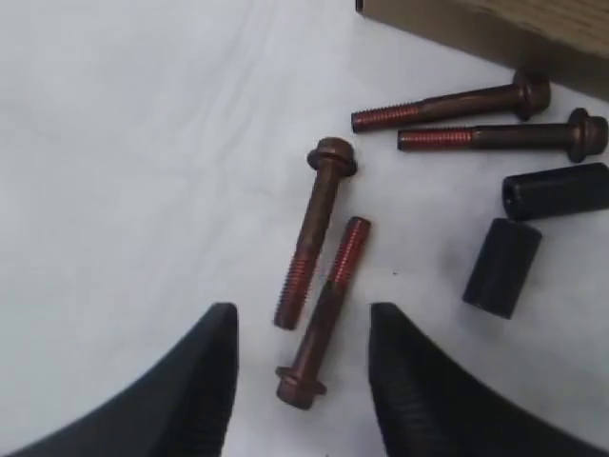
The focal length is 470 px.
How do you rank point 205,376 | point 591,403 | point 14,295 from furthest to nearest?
point 14,295 > point 591,403 > point 205,376

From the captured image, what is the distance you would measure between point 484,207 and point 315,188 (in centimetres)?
6.9

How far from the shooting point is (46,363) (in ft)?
0.659

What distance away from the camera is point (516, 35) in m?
0.165

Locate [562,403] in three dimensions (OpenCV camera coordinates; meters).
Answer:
(0.096, 0.073, 0.176)

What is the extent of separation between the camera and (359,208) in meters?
0.194

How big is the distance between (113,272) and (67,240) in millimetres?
26

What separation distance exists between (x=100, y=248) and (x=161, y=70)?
8.4 cm

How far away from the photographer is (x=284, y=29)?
8.20 inches

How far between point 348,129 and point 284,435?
0.127 metres

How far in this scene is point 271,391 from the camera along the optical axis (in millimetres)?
188

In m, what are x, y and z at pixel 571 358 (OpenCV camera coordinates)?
(0.100, 0.057, 0.177)

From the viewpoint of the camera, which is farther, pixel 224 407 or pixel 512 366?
pixel 512 366

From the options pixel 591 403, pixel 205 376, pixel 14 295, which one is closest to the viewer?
pixel 205 376

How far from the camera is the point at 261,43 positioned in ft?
0.684

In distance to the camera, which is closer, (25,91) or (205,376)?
(205,376)

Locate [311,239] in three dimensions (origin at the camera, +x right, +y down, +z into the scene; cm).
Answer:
(0.2, 1.3, 18.1)

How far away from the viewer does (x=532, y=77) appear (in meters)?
0.181

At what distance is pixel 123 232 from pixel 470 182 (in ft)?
0.487

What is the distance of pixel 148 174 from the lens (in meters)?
0.206

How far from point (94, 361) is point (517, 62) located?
21.0cm

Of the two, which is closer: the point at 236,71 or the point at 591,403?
the point at 591,403

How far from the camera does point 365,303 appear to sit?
189 mm
